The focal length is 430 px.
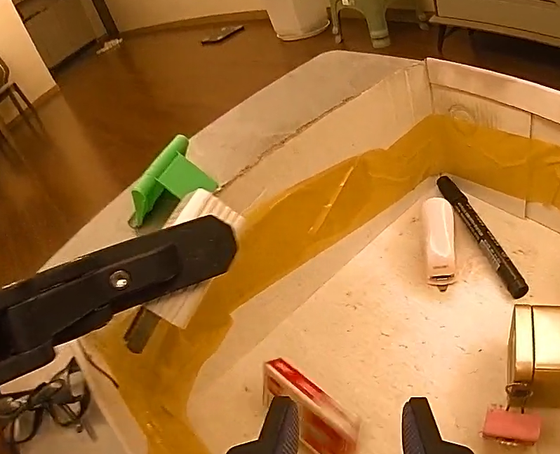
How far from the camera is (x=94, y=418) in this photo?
1.030 feet

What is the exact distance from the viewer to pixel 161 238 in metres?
0.12

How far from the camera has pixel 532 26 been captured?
119.6cm

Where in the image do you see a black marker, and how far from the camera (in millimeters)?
(483, 237), 292 millimeters

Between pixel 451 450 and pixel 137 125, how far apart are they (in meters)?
2.25

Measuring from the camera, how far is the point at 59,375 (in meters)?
0.33

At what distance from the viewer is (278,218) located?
0.905 ft

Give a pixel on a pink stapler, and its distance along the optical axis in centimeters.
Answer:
(438, 240), 27.8 centimeters

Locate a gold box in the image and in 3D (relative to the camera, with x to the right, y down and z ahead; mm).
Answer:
(556, 356), at (139, 62, 178)

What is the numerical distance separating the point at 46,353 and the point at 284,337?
23.3cm

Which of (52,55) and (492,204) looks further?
(52,55)

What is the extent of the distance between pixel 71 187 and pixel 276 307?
6.268 ft

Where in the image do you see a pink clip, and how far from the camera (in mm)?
(514, 426), 183 mm

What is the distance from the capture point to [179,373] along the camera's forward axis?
268 millimetres

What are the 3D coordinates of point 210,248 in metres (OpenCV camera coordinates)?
(-0.021, 0.006, 0.129)

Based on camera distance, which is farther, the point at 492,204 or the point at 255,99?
the point at 255,99

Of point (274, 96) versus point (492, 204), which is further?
point (274, 96)

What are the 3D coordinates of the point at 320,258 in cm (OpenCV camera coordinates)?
(2.9, 2.3, 31.5)

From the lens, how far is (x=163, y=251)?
0.12 m

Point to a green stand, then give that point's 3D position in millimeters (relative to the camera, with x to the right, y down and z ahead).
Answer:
(167, 177), at (-121, -55, 451)

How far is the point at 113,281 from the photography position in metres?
0.11

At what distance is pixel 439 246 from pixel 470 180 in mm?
94
